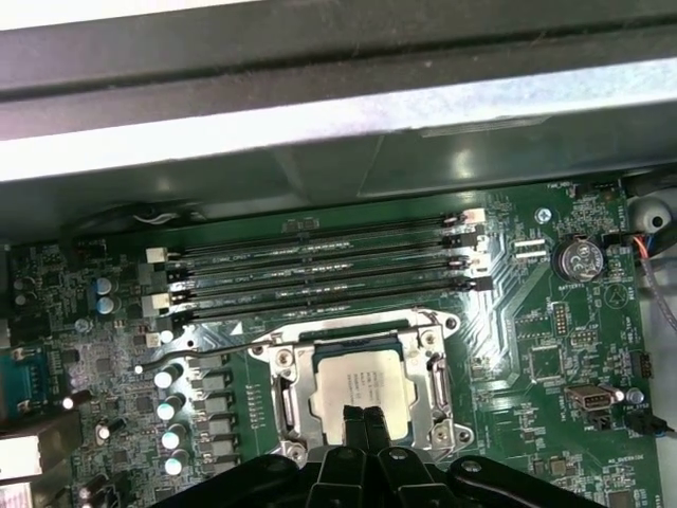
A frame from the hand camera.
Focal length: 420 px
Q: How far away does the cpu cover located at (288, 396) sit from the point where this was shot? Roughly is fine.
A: Around 20 cm.
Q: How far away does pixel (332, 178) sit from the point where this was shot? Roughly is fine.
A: Around 14 cm.
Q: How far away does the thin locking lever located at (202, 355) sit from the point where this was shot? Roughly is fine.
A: Around 20 cm.
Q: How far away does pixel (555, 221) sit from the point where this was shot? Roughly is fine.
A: Around 21 cm.
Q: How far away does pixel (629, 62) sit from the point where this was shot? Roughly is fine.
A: Around 5 cm.
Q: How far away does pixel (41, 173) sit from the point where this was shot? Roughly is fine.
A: Around 5 cm.
